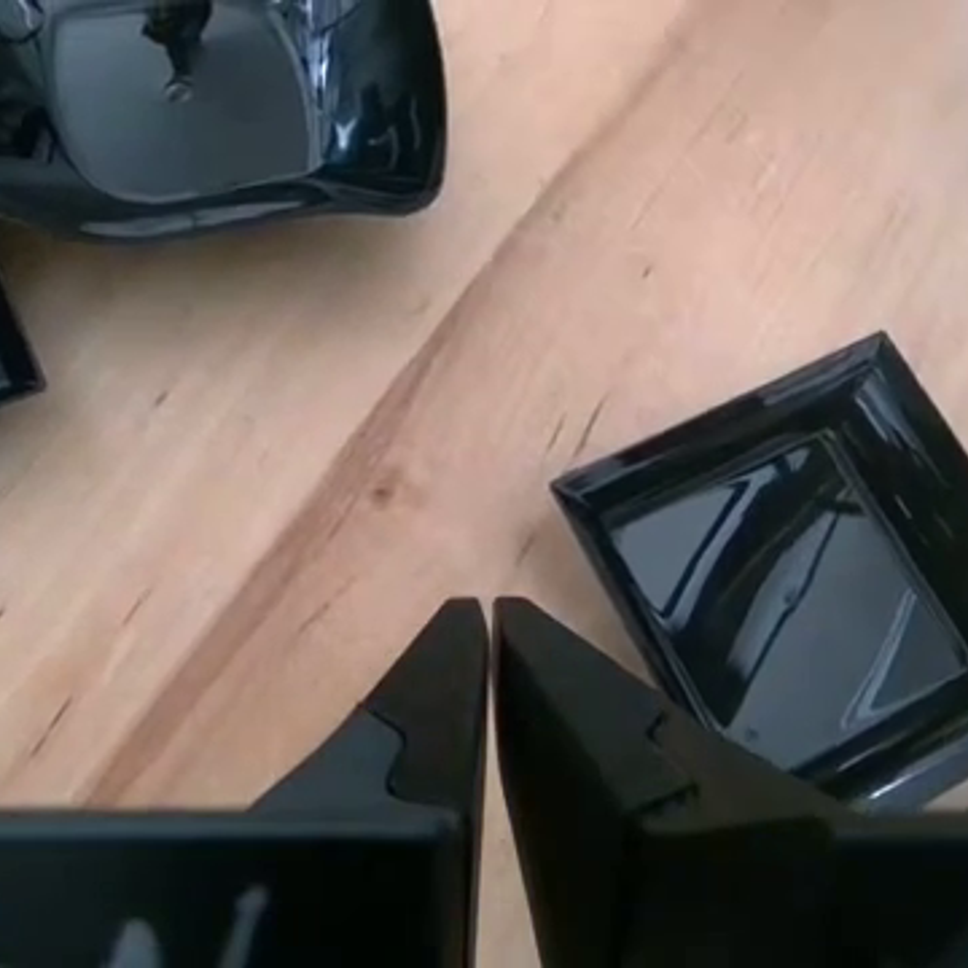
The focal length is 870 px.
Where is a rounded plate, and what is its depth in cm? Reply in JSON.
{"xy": [127, 119], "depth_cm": 15.6}
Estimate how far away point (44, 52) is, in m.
0.16
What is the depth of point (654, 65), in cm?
17.2
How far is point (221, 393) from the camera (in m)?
0.14
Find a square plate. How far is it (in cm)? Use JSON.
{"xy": [856, 630], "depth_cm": 13.7}
